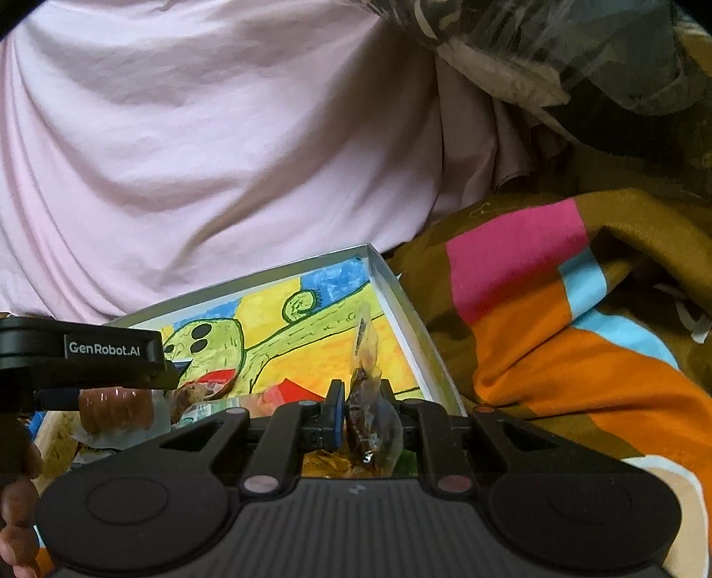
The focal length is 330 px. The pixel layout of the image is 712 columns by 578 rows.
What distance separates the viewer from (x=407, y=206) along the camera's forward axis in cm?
33.9

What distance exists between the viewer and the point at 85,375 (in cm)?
9.6

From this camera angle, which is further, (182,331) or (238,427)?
(182,331)

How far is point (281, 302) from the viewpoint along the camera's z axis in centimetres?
32.0

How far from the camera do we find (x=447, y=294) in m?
0.200

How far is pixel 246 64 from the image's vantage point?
0.303 meters

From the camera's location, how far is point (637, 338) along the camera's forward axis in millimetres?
128

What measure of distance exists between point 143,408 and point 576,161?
0.489m

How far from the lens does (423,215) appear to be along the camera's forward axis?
1.102 feet

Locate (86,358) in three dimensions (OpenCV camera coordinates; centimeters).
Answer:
(-10.7, 2.0, 9.6)

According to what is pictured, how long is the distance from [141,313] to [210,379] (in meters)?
0.177

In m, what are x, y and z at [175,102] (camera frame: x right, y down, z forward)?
(-0.225, -0.253, 0.300)

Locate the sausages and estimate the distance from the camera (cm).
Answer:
(116, 408), 15.8 cm

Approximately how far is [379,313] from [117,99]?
1.408 feet

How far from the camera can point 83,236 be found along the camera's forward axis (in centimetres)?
30.0

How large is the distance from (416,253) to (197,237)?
0.230m

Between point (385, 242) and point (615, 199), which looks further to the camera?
point (385, 242)

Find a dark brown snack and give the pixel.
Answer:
(369,427)

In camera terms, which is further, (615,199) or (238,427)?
(615,199)
